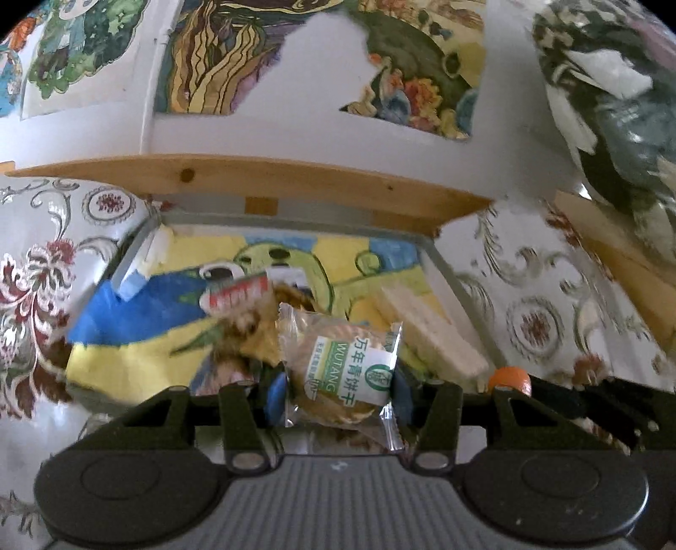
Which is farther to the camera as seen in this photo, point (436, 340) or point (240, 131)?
point (240, 131)

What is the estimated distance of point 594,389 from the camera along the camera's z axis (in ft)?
0.461

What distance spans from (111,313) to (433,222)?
1.455ft

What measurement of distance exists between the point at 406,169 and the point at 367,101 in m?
0.134

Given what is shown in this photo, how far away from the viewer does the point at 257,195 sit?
0.399 metres

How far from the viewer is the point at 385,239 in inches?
16.14

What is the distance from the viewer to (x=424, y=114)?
45.3 centimetres

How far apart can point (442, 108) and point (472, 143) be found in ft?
0.291

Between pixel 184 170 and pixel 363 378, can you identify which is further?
pixel 184 170

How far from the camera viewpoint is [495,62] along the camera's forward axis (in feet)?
1.368

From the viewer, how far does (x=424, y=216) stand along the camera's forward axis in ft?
1.510

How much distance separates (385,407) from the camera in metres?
0.139

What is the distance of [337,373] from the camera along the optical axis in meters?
0.136

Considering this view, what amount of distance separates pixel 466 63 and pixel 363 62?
0.195m

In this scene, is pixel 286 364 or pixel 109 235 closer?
pixel 286 364

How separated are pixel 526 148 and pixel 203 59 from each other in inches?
24.17

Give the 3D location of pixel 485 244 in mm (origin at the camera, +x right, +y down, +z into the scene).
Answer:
(184, -63, 367)

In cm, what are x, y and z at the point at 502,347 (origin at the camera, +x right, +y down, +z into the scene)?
(17.2, 5.7, 29.7)

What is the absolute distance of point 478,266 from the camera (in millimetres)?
356

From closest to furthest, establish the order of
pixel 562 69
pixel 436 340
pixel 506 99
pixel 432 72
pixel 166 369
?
1. pixel 166 369
2. pixel 436 340
3. pixel 562 69
4. pixel 432 72
5. pixel 506 99

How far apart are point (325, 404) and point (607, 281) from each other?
0.389 metres

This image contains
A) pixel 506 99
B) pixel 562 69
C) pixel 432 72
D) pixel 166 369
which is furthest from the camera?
pixel 506 99

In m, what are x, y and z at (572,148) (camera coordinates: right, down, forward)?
(0.386, -0.242, 0.372)
